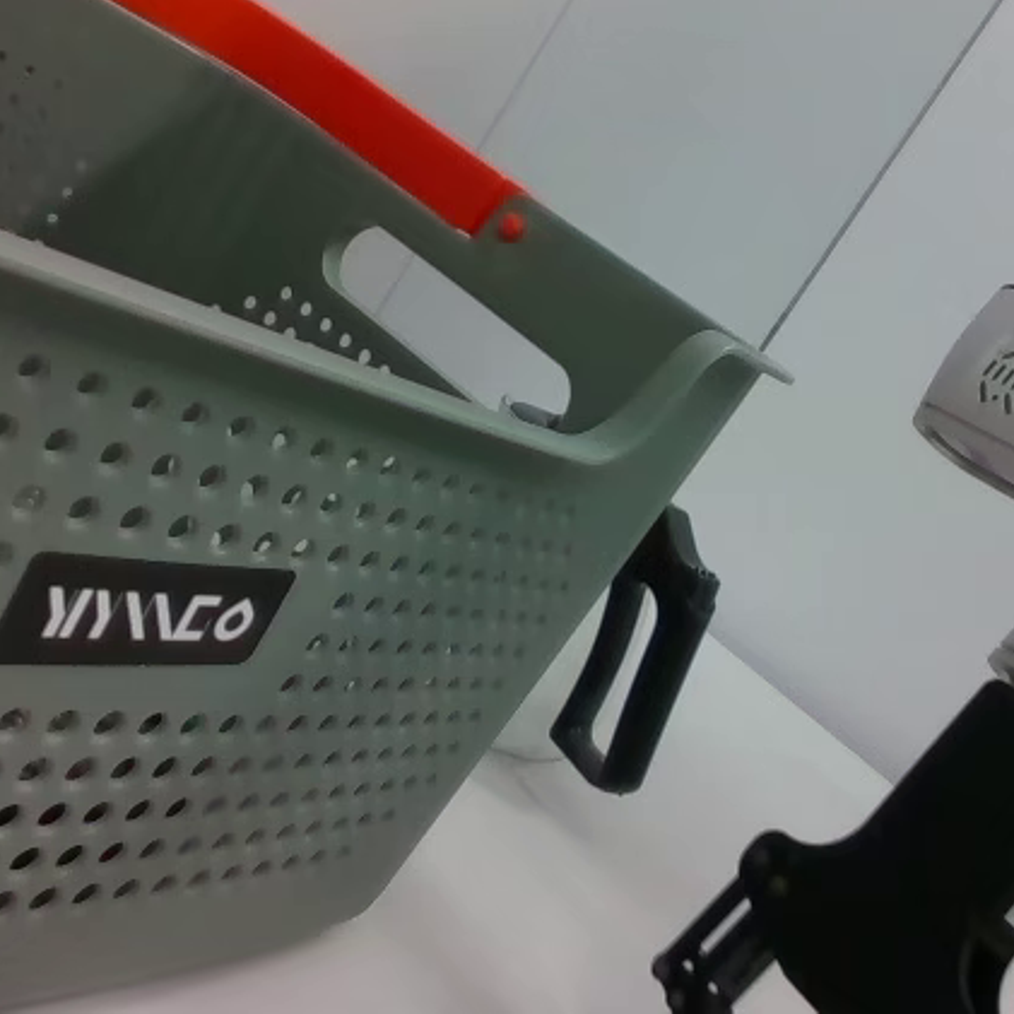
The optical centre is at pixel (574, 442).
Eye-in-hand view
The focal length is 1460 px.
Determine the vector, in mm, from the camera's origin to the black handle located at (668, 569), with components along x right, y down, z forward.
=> 35, 46, 543
